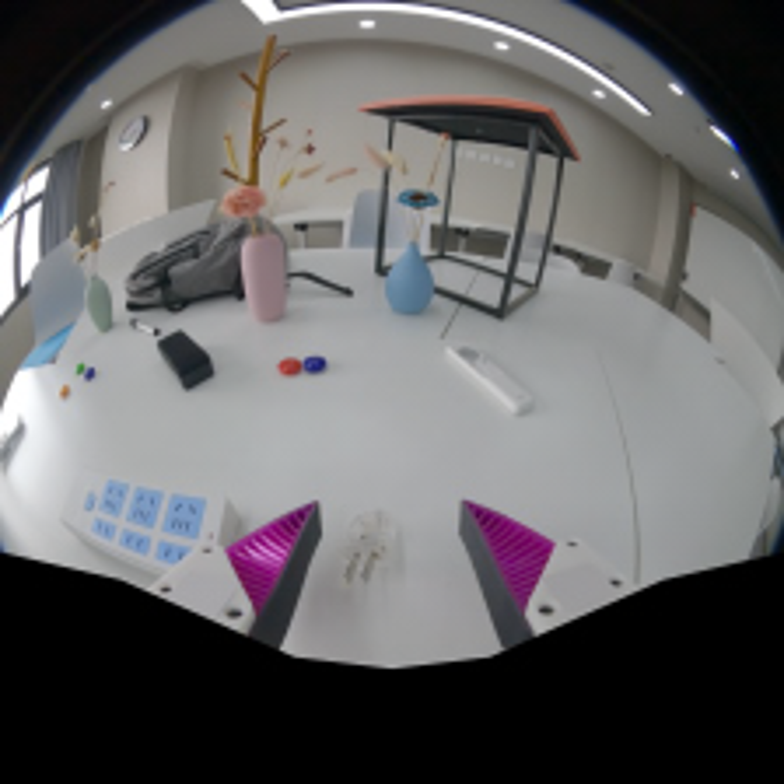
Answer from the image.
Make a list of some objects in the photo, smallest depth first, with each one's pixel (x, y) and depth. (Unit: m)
- black rectangular box: [183, 355], 0.348 m
- red round object: [292, 365], 0.382 m
- dark blue round object: [313, 365], 0.386 m
- white remote control: [474, 362], 0.414 m
- pink vase: [264, 260], 0.435 m
- blue vase: [407, 285], 0.516 m
- gray backpack: [208, 260], 0.528 m

